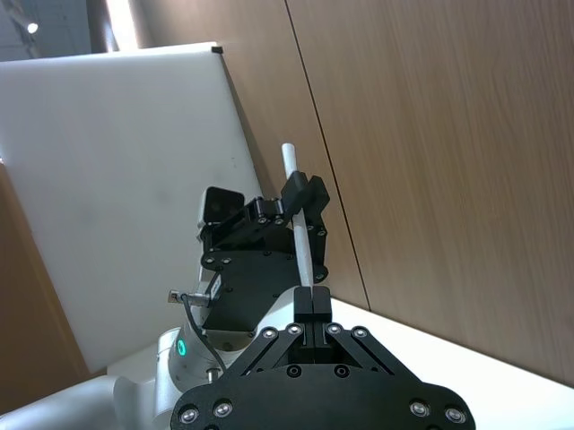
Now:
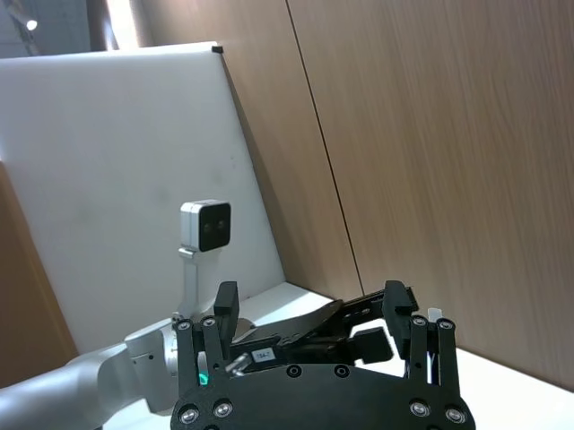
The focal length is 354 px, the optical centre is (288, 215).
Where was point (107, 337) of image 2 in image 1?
[110, 338]
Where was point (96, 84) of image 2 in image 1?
[96, 86]
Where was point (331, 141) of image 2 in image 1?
[331, 139]
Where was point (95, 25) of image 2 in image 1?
[95, 27]
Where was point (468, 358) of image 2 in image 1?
[473, 357]
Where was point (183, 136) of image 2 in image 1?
[183, 137]
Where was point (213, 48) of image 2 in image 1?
[213, 49]
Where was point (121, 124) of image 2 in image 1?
[122, 125]
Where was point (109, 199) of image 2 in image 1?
[111, 200]
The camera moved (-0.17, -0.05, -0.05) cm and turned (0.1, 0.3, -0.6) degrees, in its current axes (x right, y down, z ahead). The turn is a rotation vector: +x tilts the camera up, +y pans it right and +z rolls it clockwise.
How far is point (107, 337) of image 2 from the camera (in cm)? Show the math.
Same point in image 1: (110, 338)
Lens distortion: small
Without the rotation = (110, 338) rotated by (-0.1, -0.3, 0.6) degrees = (106, 337)
Shift in x = 106 - 107 = -1 px, too small to triangulate
Depth ≈ 82.6 cm
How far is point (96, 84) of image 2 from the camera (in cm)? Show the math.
Same point in image 1: (96, 86)
Lens distortion: small
Without the rotation = (96, 86) rotated by (-0.1, -0.3, 0.6) degrees = (95, 84)
Shift in x = 95 - 96 = -1 px, too small to triangulate
Depth ≈ 81.2 cm
